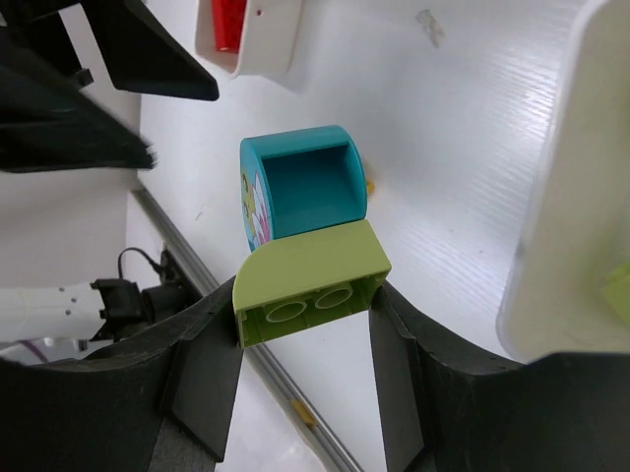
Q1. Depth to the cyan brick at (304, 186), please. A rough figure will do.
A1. 12 cm

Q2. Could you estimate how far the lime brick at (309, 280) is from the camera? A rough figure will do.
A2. 11 cm

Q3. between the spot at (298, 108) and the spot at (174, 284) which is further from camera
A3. the spot at (174, 284)

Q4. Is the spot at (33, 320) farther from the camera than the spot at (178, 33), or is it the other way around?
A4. the spot at (178, 33)

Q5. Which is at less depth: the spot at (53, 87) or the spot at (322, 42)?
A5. the spot at (53, 87)

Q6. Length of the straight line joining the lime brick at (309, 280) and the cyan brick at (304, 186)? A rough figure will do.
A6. 3 cm

